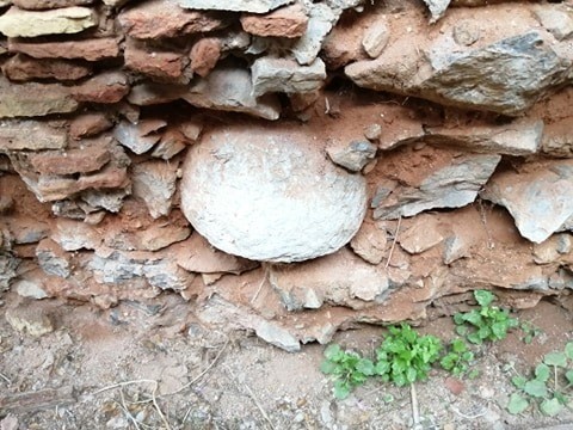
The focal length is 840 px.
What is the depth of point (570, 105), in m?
1.564
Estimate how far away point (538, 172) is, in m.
1.684
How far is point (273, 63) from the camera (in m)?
1.378
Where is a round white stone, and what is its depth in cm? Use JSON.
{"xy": [271, 195], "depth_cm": 158.3}
